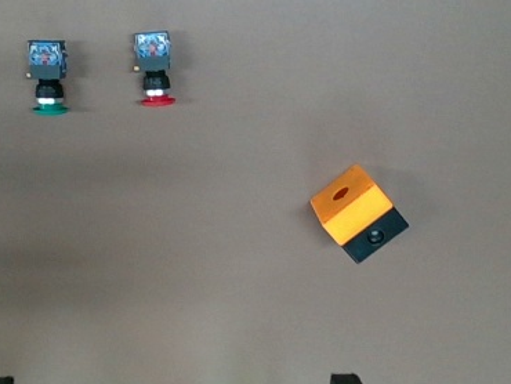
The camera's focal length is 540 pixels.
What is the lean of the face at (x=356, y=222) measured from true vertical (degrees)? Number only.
86
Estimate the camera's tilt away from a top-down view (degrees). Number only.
22
